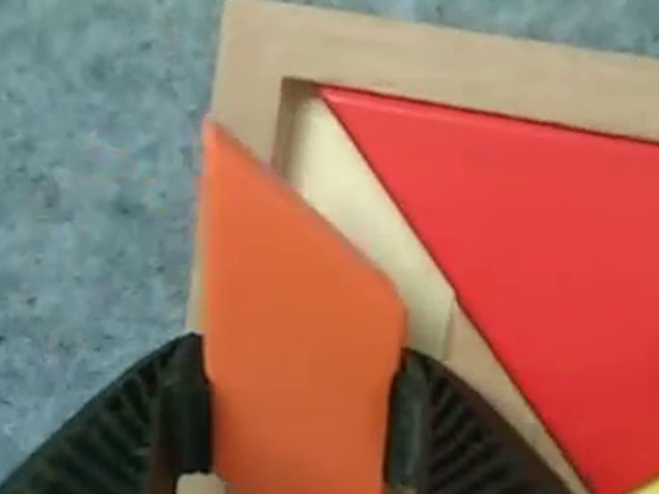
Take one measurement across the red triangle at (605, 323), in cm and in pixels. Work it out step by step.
True size: about 4.6 cm
Edges: (580, 475), (637, 142)
Apparent size = sqrt((637 - 580)^2 + (475 - 142)^2) = 338 px
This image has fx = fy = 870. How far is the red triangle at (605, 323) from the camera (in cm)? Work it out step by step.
Depth = focal length * true size / apparent size = 870 * 4.6 / 338 = 11.8 cm
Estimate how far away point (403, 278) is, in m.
0.125
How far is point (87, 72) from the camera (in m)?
0.134
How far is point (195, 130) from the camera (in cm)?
13.1
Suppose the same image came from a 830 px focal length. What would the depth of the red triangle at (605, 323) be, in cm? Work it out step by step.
Depth = focal length * true size / apparent size = 830 * 4.6 / 338 = 11.3 cm
